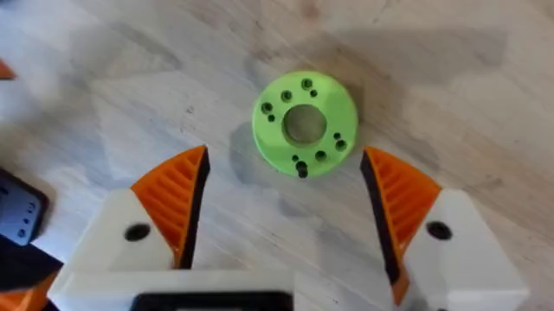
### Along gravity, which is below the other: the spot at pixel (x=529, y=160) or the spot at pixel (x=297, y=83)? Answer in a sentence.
Of the spot at pixel (x=529, y=160) and the spot at pixel (x=297, y=83), the spot at pixel (x=529, y=160) is lower.

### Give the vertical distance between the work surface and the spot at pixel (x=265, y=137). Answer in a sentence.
Relative to the work surface, the height of the spot at pixel (x=265, y=137) is 20mm.

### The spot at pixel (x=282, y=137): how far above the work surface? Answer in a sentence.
Measured up from the work surface, the spot at pixel (x=282, y=137) is at 20mm.

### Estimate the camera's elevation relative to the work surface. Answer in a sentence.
The camera is 277mm above the work surface.

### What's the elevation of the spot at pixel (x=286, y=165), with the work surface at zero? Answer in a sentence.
The spot at pixel (x=286, y=165) is 20mm above the work surface.

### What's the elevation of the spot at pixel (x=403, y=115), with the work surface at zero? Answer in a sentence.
The spot at pixel (x=403, y=115) is 0mm above the work surface.

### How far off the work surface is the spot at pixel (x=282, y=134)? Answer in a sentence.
The spot at pixel (x=282, y=134) is 20mm above the work surface.

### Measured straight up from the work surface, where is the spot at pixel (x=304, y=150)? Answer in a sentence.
The spot at pixel (x=304, y=150) is 19mm above the work surface.

